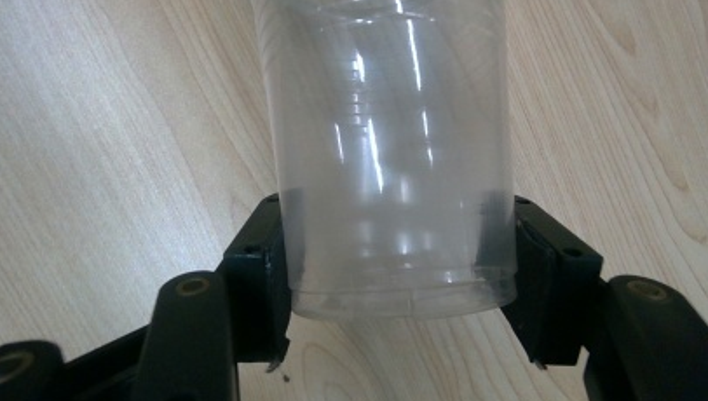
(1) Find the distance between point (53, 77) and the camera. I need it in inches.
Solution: About 6.1 inches
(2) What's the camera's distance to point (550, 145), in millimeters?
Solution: About 198 millimeters
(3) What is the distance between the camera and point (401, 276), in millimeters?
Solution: About 70 millimeters
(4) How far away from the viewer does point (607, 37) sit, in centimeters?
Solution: About 20.2 centimeters
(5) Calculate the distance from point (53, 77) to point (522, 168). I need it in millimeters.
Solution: About 217 millimeters
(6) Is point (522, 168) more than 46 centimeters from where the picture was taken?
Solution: No
